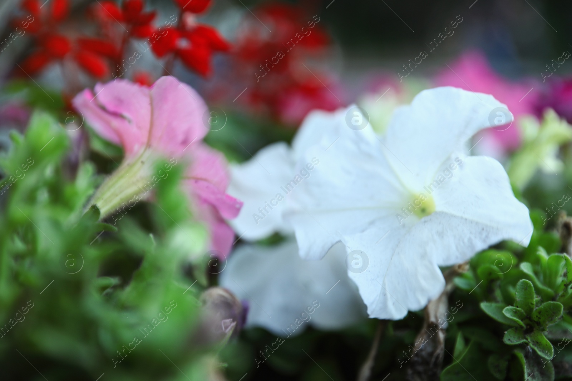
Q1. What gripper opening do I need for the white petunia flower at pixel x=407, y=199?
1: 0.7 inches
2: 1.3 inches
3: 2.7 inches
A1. 3

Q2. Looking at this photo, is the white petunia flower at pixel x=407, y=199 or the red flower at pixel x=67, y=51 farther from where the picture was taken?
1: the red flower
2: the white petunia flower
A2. 1

